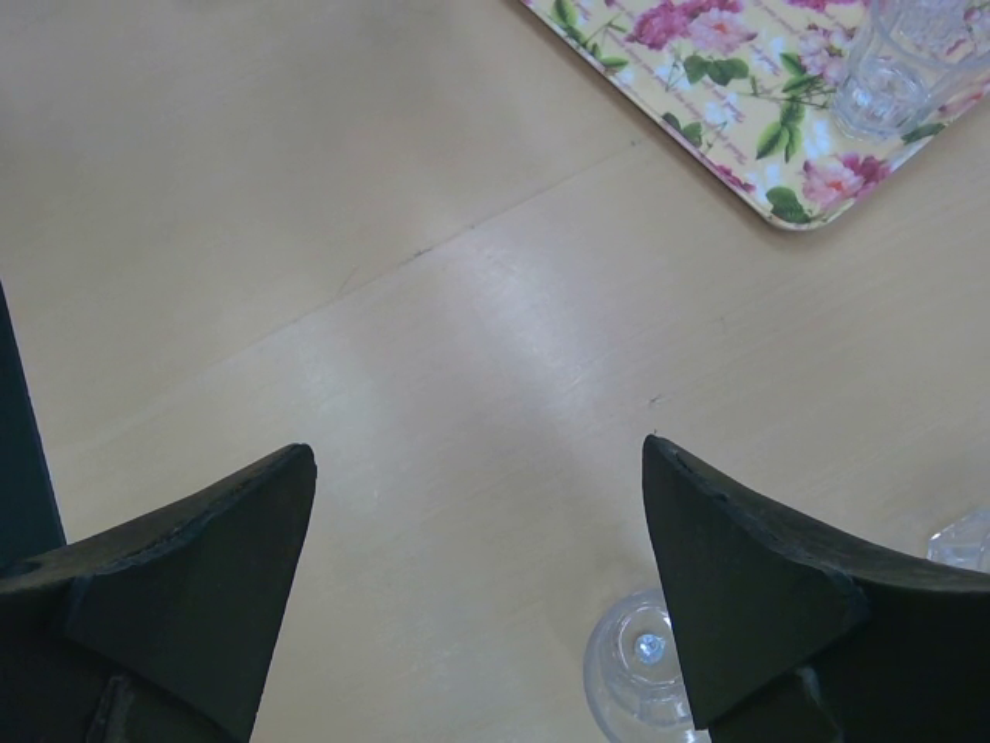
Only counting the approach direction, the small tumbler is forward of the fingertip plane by 26 cm.
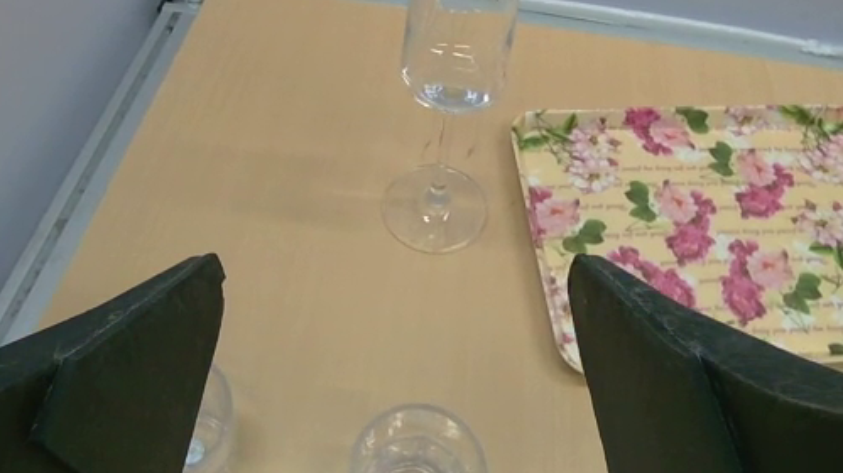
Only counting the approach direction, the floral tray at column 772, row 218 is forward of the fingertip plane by 21 cm.
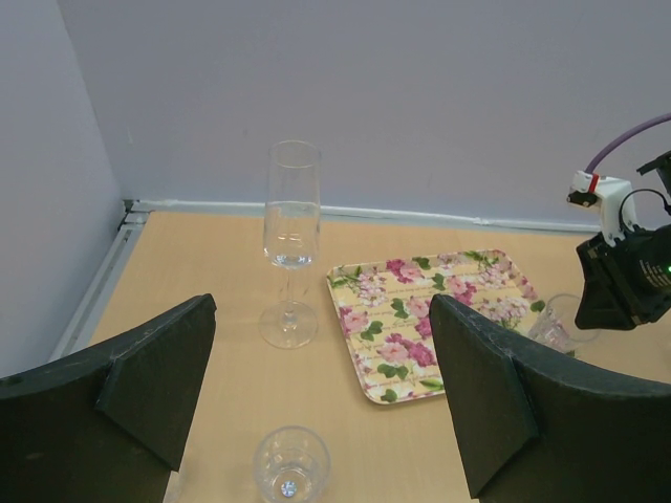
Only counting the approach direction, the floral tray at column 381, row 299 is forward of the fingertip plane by 23 cm.
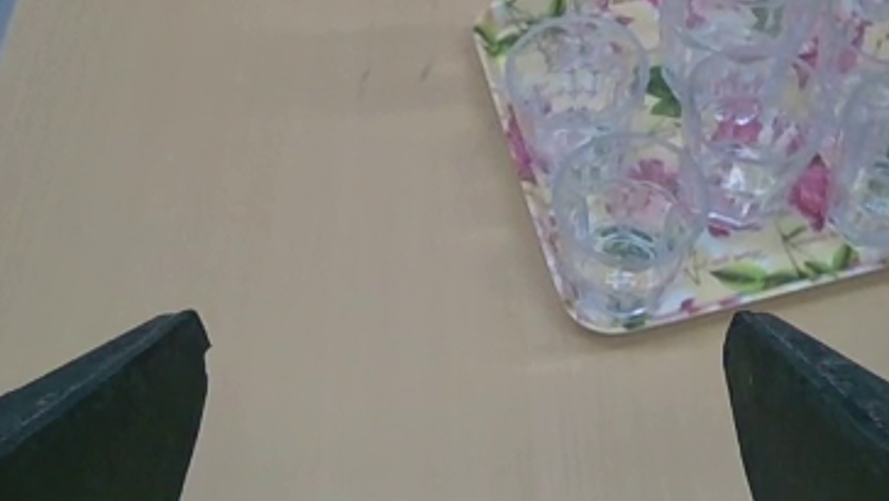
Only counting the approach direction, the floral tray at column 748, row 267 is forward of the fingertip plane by 18 cm.
